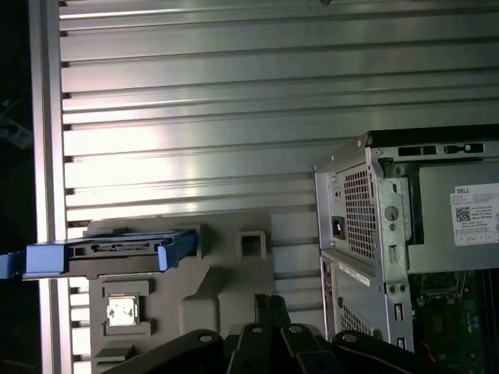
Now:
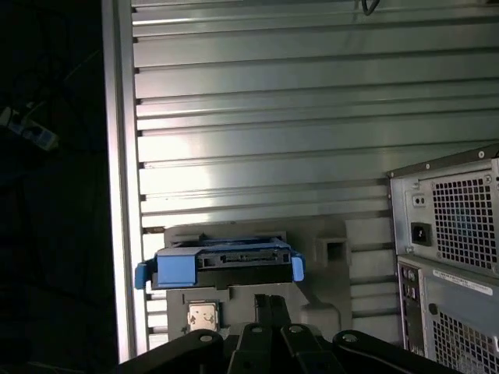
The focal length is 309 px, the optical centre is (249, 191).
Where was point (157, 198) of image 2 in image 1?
[84, 192]
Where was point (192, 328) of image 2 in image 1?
[111, 321]
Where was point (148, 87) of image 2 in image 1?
[75, 81]
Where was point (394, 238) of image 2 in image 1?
[318, 232]
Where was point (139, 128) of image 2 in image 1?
[65, 122]
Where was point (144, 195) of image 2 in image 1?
[72, 189]
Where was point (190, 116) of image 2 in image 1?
[116, 110]
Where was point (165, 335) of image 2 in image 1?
[88, 329]
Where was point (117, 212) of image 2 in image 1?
[42, 206]
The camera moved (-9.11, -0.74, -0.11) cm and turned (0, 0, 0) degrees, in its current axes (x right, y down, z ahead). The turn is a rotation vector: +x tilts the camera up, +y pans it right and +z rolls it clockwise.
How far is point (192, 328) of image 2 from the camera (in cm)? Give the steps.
Match in image 1: (111, 321)
Lens distortion: small
With the camera's turn undone = (111, 321) rotated by (0, 0, 0) degrees = (111, 321)
Disparity in x = 111 - 192 = -81 px
Pixels from centre = 111 - 249 = -138 px
Depth = (focal length × move right - pixels from centre × move ahead) / disparity = (309 × (-9.11) - (-138) × (-0.11)) / (-81) = (-2814.99 - 15.18) / (-81) = -2830.17 / (-81) = 34.9 cm
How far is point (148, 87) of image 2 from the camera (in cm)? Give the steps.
Match in image 1: (75, 81)
Lens distortion: small
With the camera's turn undone = (75, 81) rotated by (0, 0, 0) degrees = (75, 81)
Disparity in x = 75 - 148 = -73 px
Pixels from centre = 75 - 249 = -174 px
Depth = (focal length × move right - pixels from centre × move ahead) / disparity = (309 × (-9.11) - (-174) × (-0.11)) / (-73) = (-2814.99 - 19.14) / (-73) = -2834.13 / (-73) = 38.8 cm
